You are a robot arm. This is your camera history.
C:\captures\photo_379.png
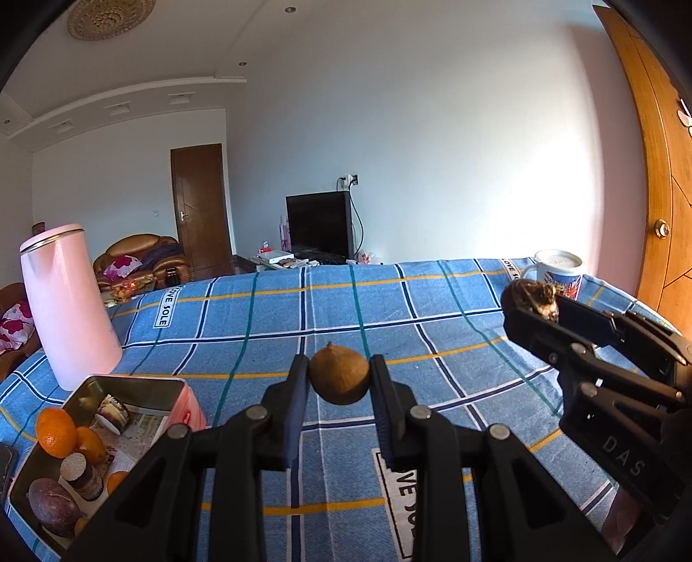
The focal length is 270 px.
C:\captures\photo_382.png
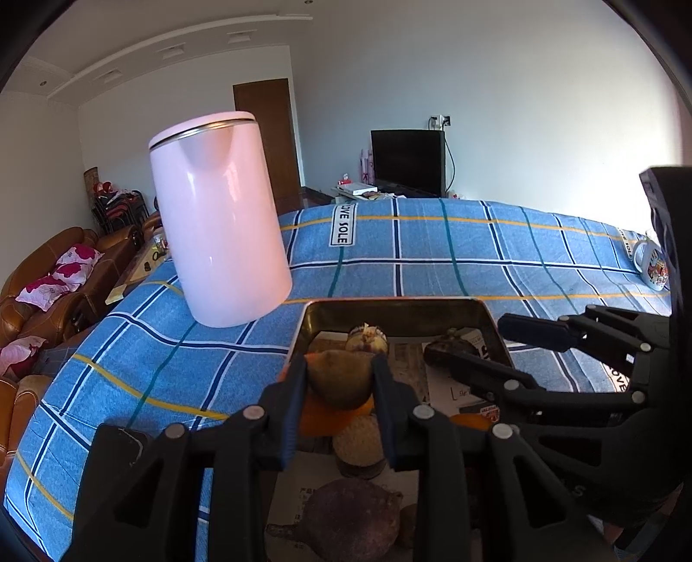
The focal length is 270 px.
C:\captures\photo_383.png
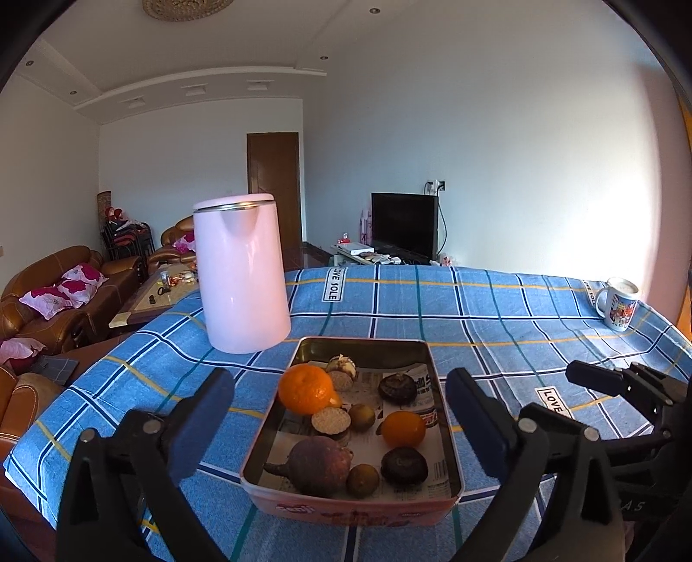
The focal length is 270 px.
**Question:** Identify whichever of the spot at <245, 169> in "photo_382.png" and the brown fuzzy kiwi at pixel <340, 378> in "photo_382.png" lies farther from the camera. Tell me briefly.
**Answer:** The spot at <245, 169> in "photo_382.png", I'd say.

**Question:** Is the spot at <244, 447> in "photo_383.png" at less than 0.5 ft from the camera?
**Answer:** No.

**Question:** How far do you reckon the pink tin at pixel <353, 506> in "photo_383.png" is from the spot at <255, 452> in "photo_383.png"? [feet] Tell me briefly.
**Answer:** Best guess: 0.3 ft.

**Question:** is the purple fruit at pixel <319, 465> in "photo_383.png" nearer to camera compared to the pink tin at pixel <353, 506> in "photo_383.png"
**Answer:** No.

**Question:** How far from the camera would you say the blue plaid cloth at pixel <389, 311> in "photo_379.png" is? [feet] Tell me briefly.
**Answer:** Looks like 1.2 ft.

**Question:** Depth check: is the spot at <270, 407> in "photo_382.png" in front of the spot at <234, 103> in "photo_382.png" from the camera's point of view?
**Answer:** Yes.

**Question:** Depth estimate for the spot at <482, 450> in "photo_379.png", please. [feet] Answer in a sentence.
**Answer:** Its depth is about 0.2 ft.

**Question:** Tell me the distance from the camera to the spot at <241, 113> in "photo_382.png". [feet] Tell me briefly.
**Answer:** 0.6 ft.

